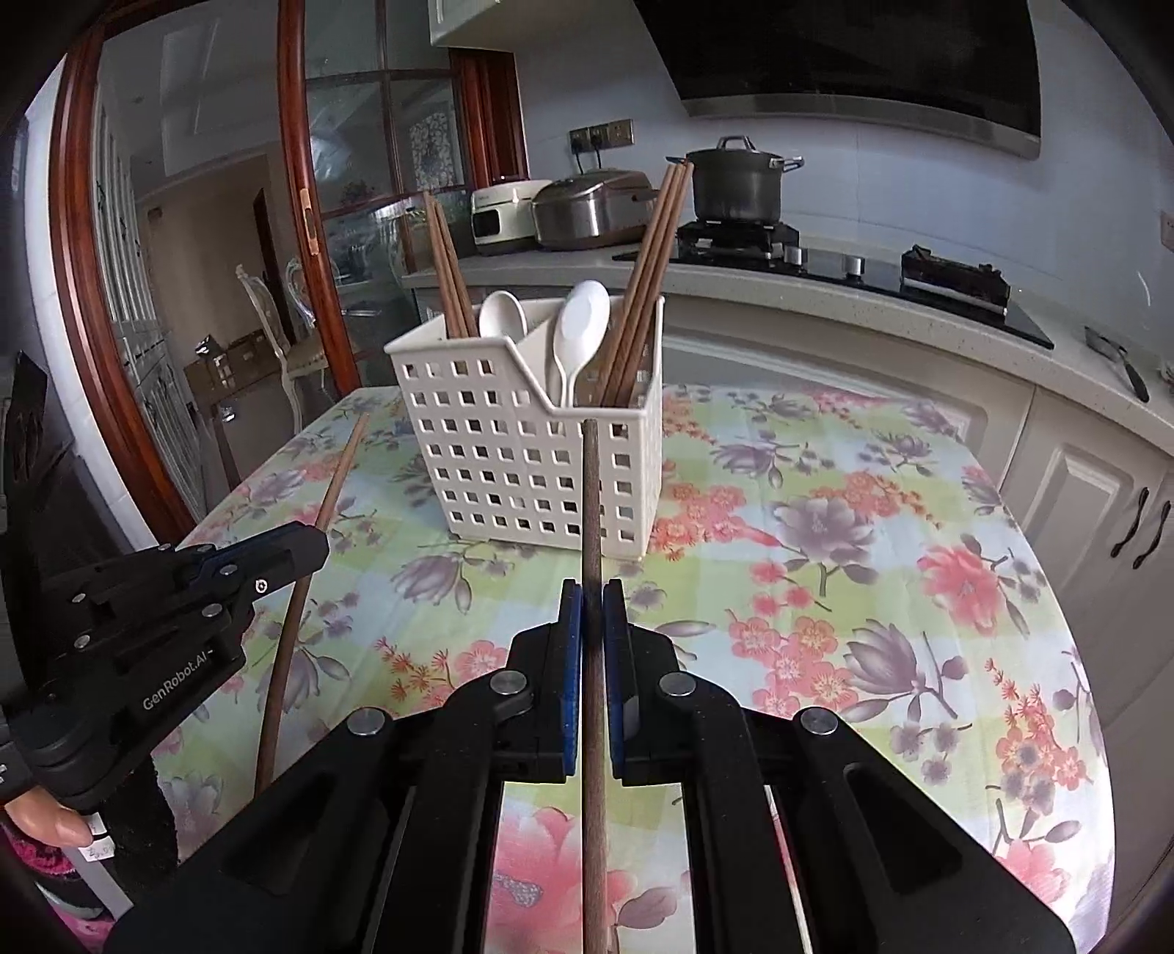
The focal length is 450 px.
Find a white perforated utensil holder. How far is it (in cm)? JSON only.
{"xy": [503, 455], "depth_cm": 26.4}
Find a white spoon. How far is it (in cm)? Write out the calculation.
Position in the image: (580, 329)
Edges: (554, 335), (597, 350)
Size in the image = √((597 − 554)² + (350 − 335)²) = 46 px
Real size ≈ 2.7 cm
Depth = focal length × real size / size in the image = 450 × 2.7 / 46 = 26.4 cm
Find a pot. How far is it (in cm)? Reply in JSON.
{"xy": [735, 183], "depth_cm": 71.0}
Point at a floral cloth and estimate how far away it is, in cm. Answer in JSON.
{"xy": [837, 558], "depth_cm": 26.9}
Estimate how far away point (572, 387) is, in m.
0.27
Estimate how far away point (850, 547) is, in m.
0.27
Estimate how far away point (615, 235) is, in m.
1.04
